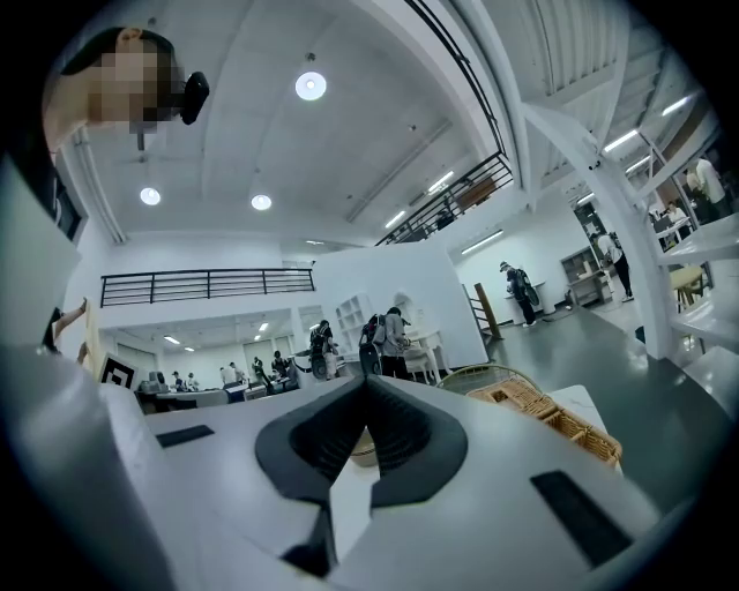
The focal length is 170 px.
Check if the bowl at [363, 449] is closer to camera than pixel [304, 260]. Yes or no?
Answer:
Yes.
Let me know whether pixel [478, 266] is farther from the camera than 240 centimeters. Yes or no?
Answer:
Yes.
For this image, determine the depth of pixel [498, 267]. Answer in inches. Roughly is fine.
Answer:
158
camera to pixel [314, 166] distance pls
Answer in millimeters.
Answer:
4645
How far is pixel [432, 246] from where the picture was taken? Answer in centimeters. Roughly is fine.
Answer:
272
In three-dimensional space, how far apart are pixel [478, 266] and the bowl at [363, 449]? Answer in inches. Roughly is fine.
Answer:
204
